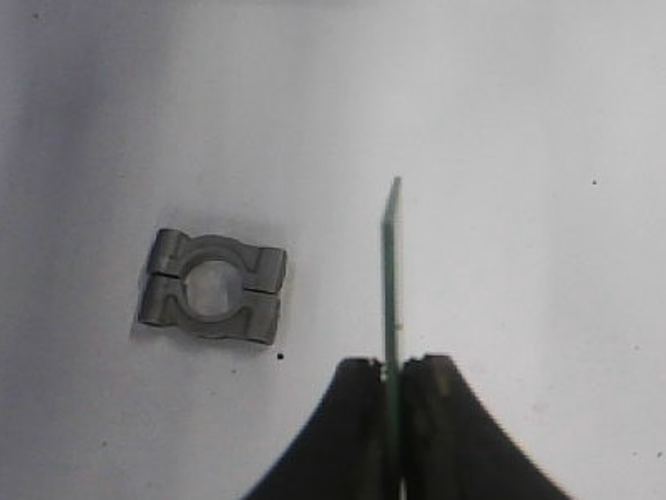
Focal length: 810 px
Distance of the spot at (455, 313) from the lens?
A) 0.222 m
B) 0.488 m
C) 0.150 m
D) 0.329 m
D) 0.329 m
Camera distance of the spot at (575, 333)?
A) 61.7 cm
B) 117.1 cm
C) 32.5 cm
C) 32.5 cm
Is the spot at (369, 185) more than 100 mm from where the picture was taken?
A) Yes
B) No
A) Yes
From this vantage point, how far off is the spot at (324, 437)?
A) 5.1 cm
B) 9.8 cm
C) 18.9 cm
B) 9.8 cm
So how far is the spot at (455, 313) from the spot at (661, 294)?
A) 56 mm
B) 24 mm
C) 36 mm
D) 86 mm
D) 86 mm
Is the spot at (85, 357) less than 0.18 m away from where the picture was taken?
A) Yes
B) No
B) No
